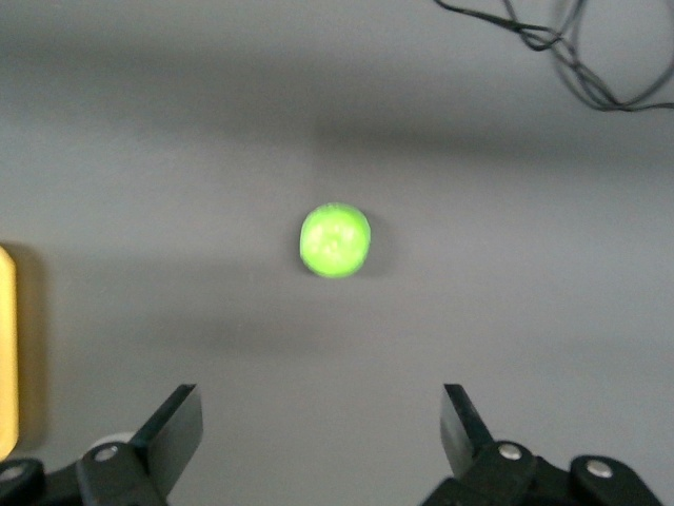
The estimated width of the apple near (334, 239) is 6.9cm.
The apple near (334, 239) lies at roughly 38.2cm from the camera.
